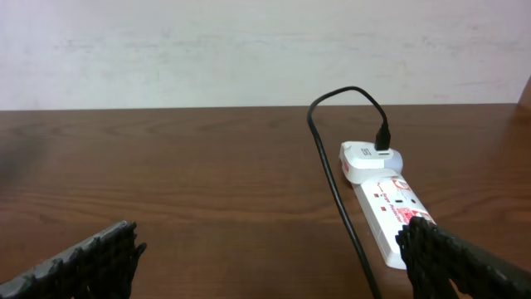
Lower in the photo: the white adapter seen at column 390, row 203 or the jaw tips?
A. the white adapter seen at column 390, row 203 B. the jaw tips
B

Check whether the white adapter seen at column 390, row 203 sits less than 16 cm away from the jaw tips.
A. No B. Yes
A

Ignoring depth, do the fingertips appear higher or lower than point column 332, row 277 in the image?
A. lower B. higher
B

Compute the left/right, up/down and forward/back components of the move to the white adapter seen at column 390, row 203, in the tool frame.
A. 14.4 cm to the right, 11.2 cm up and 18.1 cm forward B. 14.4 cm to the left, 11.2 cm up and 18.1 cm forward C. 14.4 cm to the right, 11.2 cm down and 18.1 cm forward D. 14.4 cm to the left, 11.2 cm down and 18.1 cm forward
C

